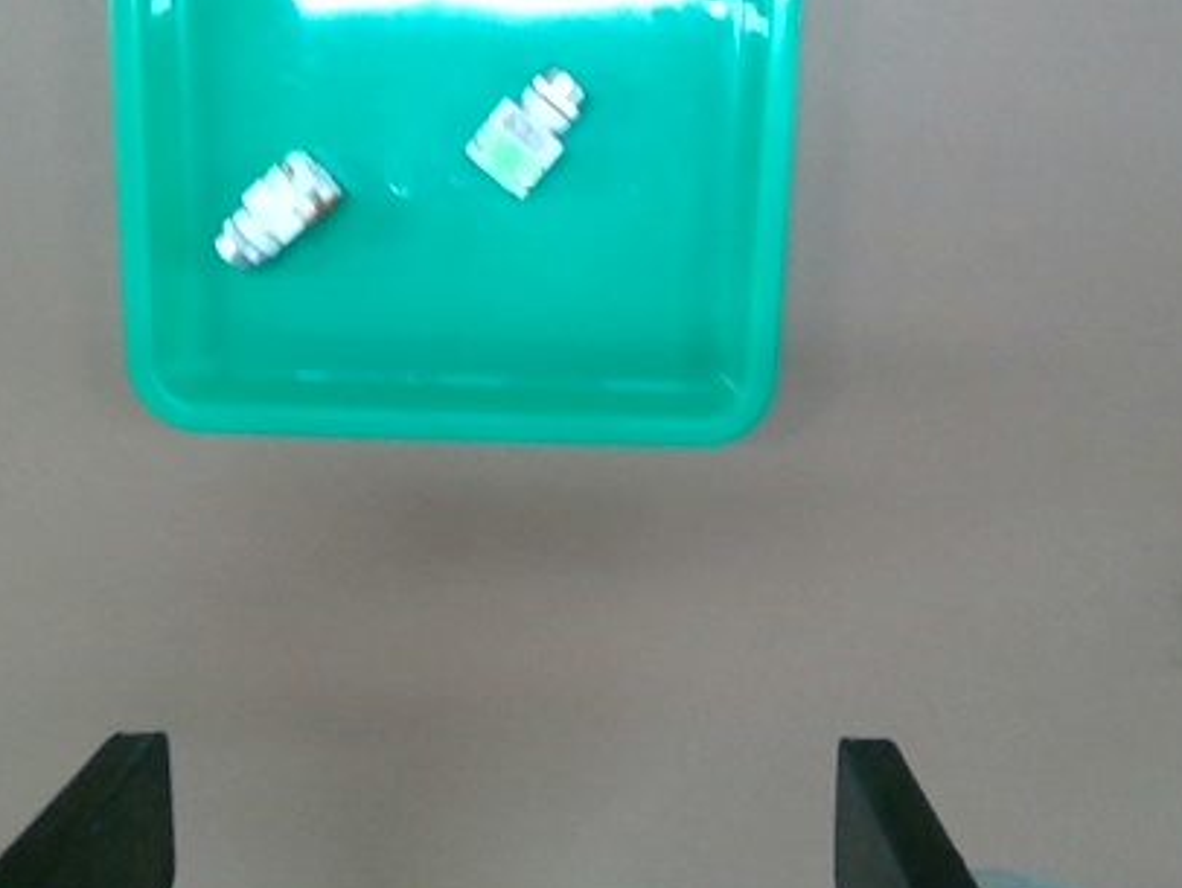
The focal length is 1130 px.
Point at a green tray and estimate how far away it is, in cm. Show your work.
Pixel: (601, 310)
Edges: (119, 161), (788, 184)
Apparent span = √((788 − 119)² + (184 − 161)²) = 669 px
True span ≈ 33.1 cm
Depth = focal length × true span / apparent span = 1130 × 33.1 / 669 = 55.9 cm
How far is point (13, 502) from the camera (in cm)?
61.7
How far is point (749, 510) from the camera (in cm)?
62.4
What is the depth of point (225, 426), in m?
0.582
